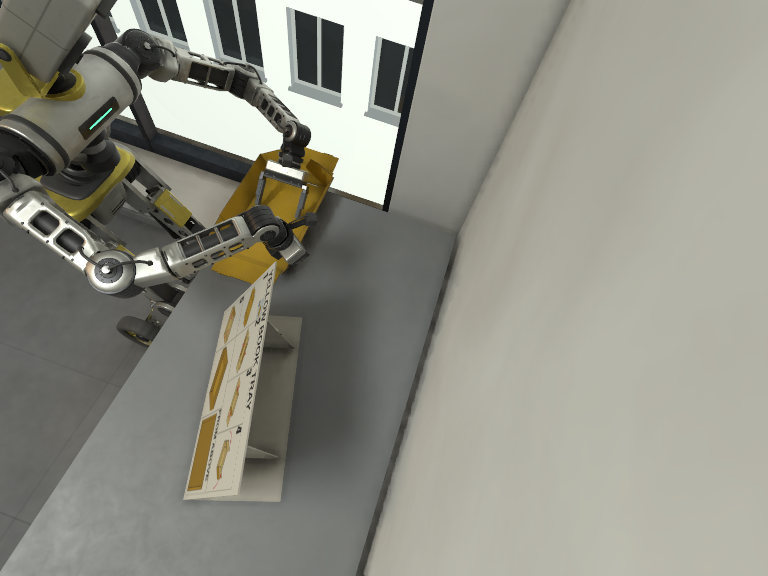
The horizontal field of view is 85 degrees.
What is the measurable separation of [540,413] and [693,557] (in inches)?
5.94

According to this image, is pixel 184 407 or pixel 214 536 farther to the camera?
pixel 184 407

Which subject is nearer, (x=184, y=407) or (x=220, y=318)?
(x=184, y=407)

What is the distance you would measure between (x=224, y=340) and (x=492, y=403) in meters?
0.74

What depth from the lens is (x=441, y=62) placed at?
94.9 cm

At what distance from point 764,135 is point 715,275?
0.06 metres

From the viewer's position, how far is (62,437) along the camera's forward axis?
156.3cm

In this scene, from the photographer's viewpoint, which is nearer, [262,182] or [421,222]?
[262,182]

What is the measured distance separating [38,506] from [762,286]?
2010 millimetres

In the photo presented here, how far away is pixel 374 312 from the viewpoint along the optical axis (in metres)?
1.11

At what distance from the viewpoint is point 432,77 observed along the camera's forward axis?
3.232 ft

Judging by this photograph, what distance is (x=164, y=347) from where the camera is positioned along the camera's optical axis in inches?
39.15

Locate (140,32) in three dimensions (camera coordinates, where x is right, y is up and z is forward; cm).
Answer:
(-57.9, 60.8, 99.9)

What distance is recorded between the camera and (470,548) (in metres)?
0.33

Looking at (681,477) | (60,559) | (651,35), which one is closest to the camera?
(681,477)

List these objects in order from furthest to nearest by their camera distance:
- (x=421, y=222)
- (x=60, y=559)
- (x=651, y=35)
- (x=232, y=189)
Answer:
(x=232, y=189) → (x=421, y=222) → (x=60, y=559) → (x=651, y=35)

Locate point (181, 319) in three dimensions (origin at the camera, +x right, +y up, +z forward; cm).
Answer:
(-49.8, -7.7, 103.3)

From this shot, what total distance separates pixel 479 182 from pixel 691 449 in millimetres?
1123

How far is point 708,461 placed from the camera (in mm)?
141

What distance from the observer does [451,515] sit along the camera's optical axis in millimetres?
403

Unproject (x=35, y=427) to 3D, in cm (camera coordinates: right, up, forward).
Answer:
(-130.0, -52.0, 156.7)

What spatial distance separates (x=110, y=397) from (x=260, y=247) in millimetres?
1037

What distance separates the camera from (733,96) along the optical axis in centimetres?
19.7
